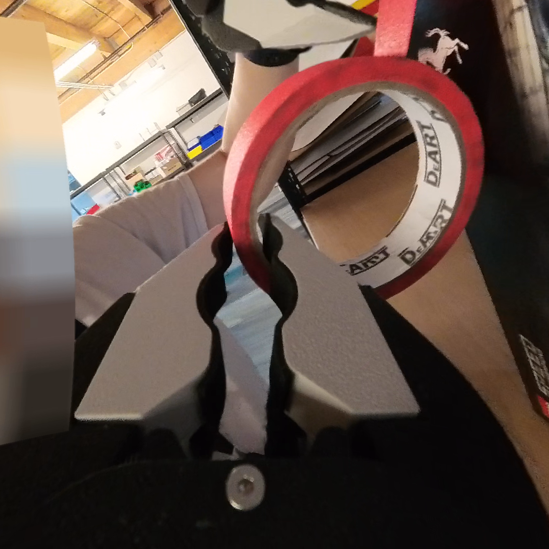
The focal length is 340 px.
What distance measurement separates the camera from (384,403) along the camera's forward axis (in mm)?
69

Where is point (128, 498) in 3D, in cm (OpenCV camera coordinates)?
(-2.1, 3.2, 5.0)

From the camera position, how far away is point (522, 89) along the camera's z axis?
0.329 feet

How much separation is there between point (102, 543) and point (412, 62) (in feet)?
0.439

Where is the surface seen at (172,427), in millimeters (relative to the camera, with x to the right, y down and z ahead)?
(-21, 30, 68)

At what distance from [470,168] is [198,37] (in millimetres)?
613

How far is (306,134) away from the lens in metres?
0.749

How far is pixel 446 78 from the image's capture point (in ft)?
0.355

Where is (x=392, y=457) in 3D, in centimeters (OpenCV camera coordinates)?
(1.9, 3.1, 6.1)

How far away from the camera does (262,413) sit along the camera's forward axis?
37.0 centimetres

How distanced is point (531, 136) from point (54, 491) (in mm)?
148

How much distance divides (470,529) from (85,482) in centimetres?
5.5

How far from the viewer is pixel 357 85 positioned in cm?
10.4

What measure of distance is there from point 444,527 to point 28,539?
56 millimetres

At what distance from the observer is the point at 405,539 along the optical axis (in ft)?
0.160

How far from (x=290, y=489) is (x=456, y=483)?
2.7 cm

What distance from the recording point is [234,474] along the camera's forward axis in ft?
0.177

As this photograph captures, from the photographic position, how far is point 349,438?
64 mm
